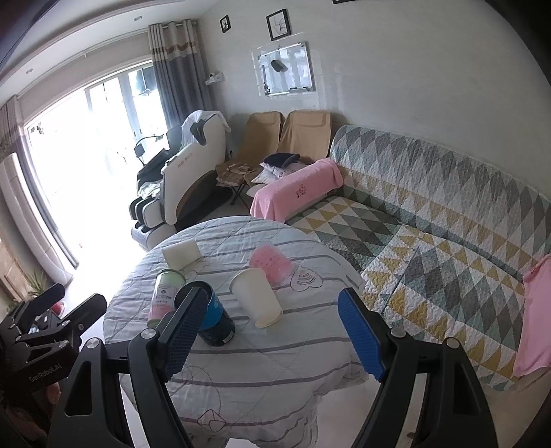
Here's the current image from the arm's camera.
breadth of the white paper cup located at (251, 288) (centimeters)	6
farther from camera (the pink cup located at (267, 257) vs the white paper cup located at (251, 288))	pink cup
est. length of the white paper cup located at (251, 288) (centimeters)	10
